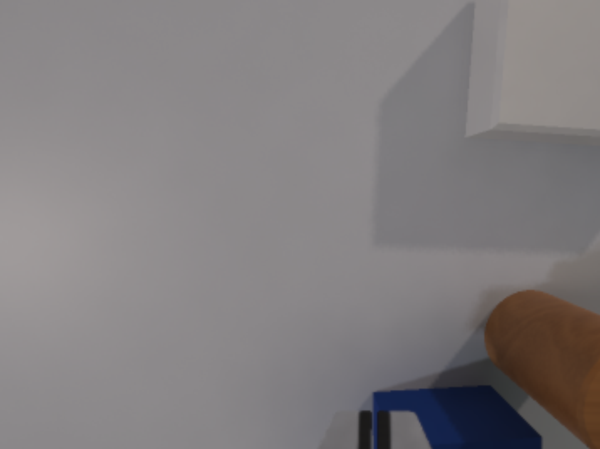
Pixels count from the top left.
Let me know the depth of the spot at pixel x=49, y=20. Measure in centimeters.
That's 14.6 cm.
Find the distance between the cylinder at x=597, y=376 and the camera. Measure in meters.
It's roughly 0.096 m from the lens.
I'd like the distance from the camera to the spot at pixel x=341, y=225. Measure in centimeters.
14.9 cm, roughly.
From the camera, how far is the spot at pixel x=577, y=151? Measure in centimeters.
About 14.8 cm from the camera.
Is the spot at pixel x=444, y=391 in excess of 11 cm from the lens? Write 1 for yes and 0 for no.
1
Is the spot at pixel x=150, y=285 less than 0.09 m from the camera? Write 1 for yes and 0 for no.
0
